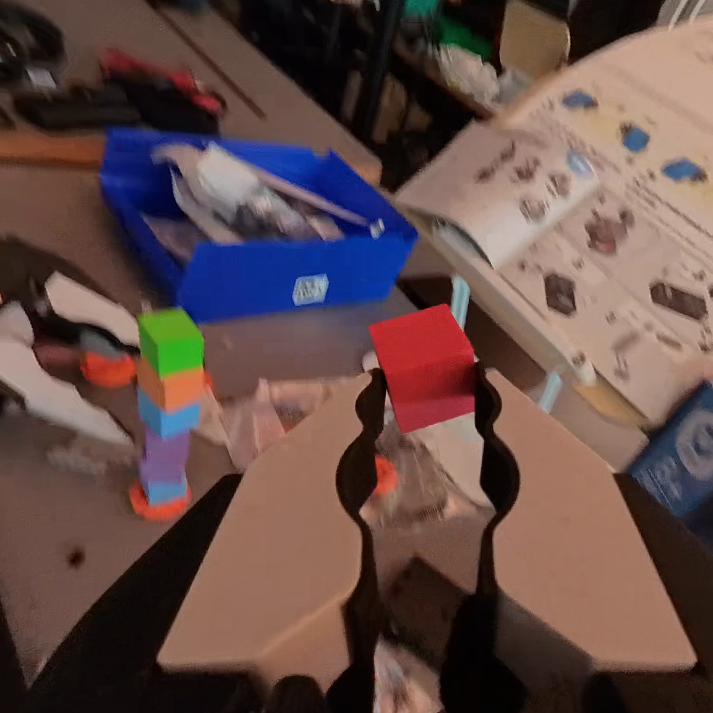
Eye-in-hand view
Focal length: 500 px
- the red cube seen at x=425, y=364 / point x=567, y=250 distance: 35 cm
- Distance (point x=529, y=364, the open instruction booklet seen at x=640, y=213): 29 cm
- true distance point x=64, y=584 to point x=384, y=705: 22 cm
